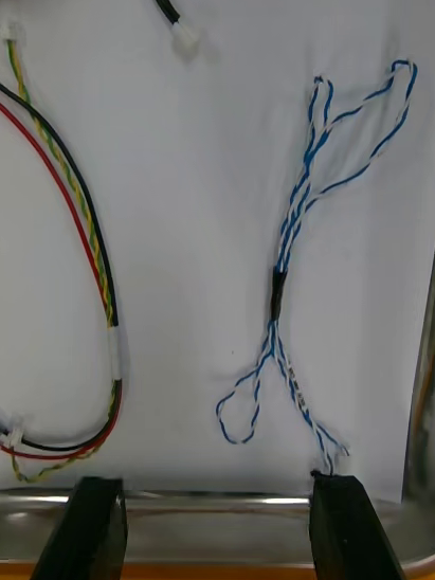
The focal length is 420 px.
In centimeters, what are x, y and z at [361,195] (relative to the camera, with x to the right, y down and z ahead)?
(5.1, -3.3, 14.7)

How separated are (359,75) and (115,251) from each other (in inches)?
4.07

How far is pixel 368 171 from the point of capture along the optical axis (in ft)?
0.47

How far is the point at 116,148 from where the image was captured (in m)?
0.14

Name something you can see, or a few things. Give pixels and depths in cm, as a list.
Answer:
- metal tray [239, 528]: 18.6 cm

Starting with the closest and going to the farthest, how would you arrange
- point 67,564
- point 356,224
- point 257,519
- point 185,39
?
1. point 67,564
2. point 185,39
3. point 356,224
4. point 257,519

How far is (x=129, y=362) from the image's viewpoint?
176mm

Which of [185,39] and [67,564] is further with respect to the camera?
[185,39]

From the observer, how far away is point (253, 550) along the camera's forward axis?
179mm

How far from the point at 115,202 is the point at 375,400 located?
5.22 inches

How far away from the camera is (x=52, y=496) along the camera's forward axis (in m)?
0.20

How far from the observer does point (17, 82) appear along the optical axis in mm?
138

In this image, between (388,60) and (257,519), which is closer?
(388,60)

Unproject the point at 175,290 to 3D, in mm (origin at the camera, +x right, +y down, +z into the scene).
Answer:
(-16, 0, 163)

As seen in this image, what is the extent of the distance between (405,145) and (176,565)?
190mm

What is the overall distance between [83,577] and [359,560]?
0.167 ft

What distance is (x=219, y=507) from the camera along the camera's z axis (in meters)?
0.19

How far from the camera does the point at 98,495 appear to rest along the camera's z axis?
9.5 cm
